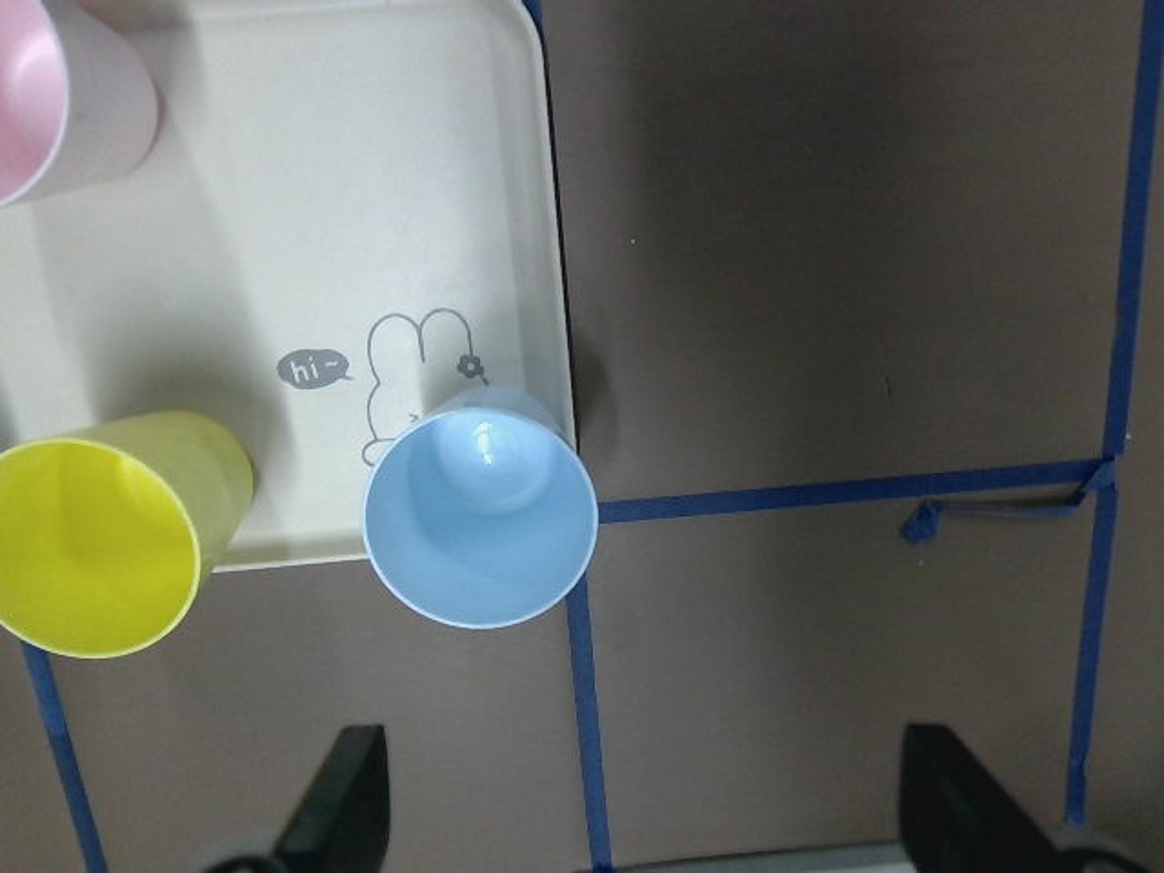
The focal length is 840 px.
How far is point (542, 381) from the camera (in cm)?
33.8
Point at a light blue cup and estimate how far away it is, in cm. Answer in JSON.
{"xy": [484, 510], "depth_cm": 33.7}
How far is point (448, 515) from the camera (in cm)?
32.2
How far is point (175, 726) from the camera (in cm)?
37.3
